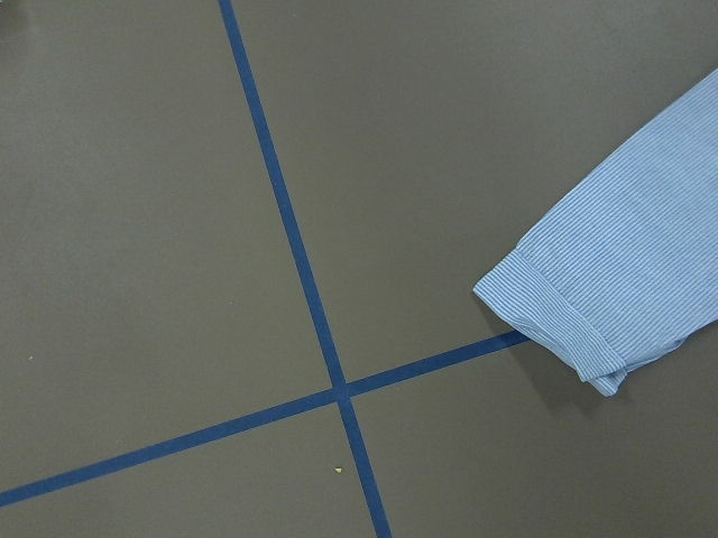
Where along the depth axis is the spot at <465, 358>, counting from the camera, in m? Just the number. 0.373
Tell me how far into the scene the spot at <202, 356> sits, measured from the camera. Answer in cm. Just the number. 38.7
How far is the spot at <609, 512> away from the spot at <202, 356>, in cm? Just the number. 30.4
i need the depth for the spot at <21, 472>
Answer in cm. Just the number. 38.4
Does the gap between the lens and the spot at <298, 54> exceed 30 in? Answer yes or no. no
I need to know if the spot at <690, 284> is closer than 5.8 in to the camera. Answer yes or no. no
